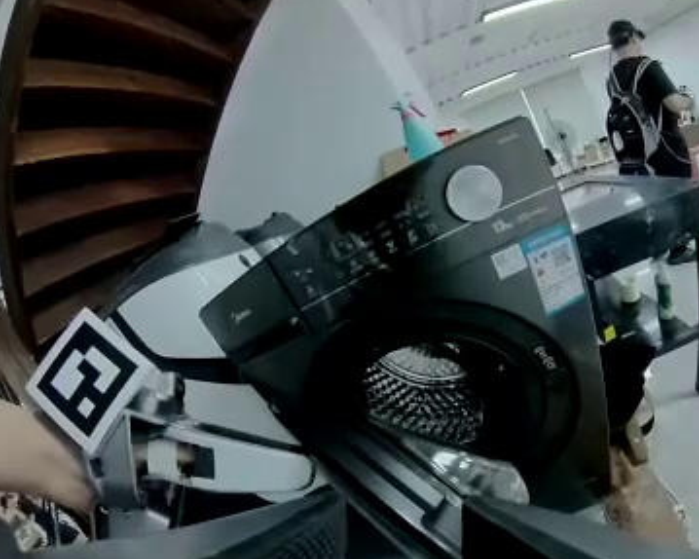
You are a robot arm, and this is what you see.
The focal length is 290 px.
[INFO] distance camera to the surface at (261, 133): 71.1 inches.
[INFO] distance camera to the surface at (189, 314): 29.1 inches.
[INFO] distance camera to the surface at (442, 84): 204.5 inches.
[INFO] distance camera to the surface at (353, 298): 16.3 inches.
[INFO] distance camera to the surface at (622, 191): 29.9 inches.
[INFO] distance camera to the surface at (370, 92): 66.5 inches.
